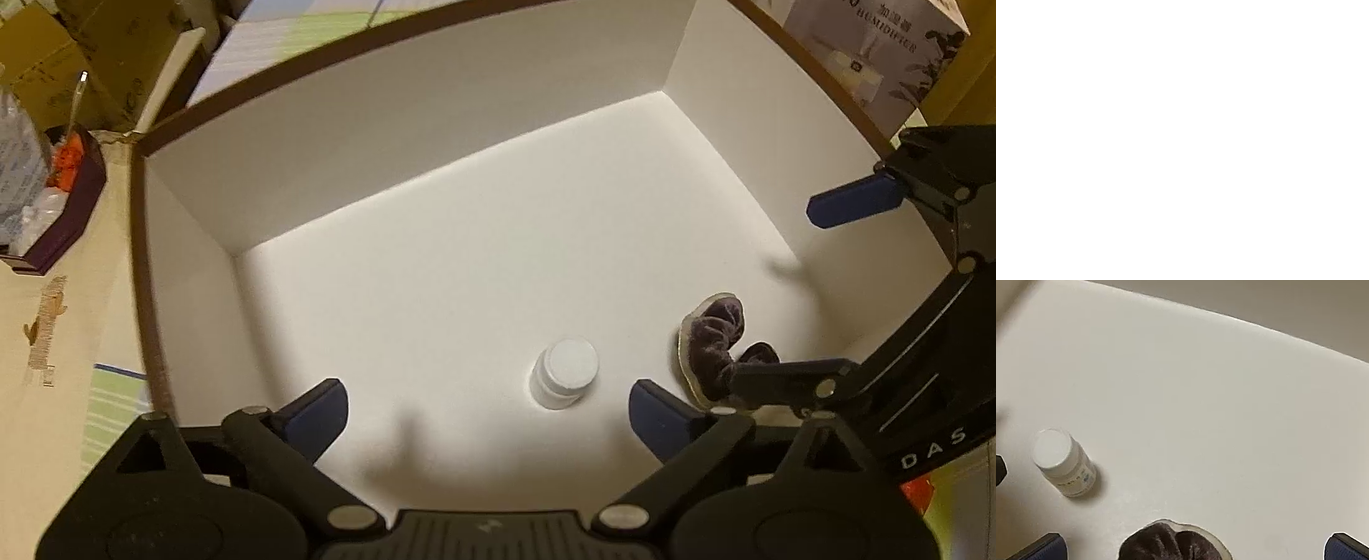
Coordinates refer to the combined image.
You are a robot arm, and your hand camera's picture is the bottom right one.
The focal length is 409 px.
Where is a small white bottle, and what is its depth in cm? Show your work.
Pixel: (1065, 463)
Endpoints: (1045, 478), (1081, 446)
Apparent size = √((1081 - 1045)² + (478 - 446)²) = 48 px
Actual size ≈ 2.7 cm
Distance = focal length · actual size / apparent size = 409 · 2.7 / 48 = 23.0 cm
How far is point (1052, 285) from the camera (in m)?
0.329
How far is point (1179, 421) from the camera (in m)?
0.271
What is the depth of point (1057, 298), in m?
0.322
